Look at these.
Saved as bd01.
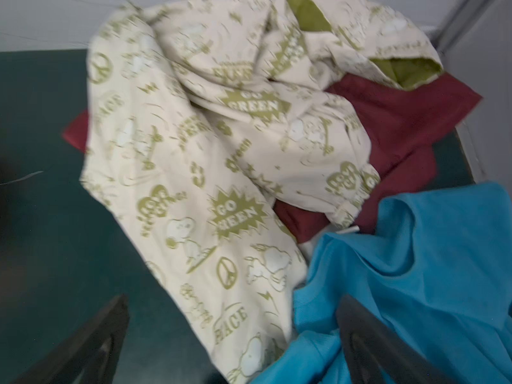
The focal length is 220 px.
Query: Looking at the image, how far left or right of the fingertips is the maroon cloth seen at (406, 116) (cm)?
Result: right by 24.6 cm
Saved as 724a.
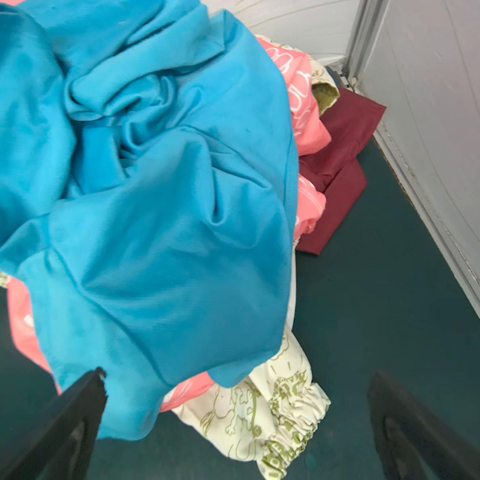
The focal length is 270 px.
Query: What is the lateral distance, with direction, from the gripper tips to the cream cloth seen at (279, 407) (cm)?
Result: right by 4.7 cm
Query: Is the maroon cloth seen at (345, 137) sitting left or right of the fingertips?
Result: right
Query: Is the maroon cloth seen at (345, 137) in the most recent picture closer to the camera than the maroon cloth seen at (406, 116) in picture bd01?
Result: no
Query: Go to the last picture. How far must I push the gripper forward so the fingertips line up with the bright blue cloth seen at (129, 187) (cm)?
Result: 9.9 cm
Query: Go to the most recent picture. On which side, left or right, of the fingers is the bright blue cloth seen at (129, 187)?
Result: left
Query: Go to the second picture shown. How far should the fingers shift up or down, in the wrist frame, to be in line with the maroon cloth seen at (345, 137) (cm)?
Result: up by 3.1 cm
